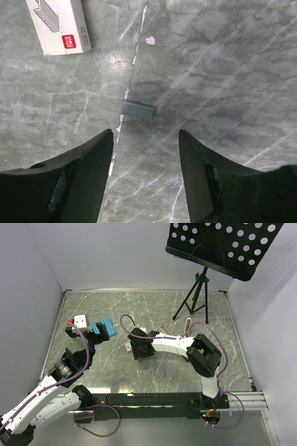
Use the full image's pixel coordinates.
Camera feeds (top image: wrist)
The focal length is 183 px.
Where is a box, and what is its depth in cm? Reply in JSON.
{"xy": [58, 25], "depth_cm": 11.7}
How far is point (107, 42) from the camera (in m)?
0.135
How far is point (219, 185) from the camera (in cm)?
5.8
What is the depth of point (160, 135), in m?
0.170
